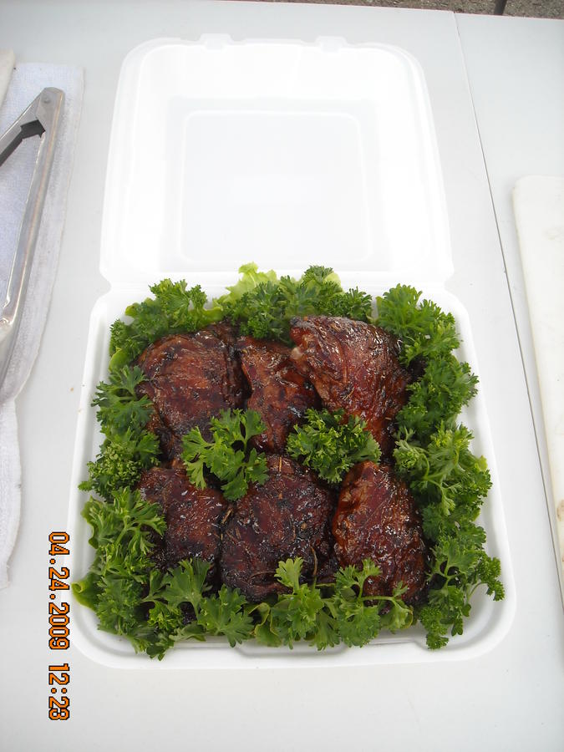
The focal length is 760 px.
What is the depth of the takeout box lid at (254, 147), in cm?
56.4
